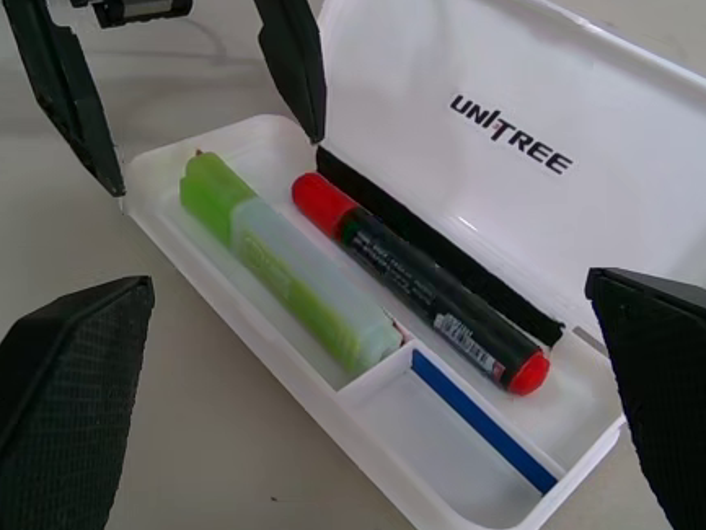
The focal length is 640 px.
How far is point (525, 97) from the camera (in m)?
0.222
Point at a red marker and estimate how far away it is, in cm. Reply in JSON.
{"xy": [481, 335], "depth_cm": 21.5}
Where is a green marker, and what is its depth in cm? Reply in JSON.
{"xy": [295, 273], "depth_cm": 23.2}
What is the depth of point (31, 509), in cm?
6.2
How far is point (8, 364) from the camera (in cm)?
6.9
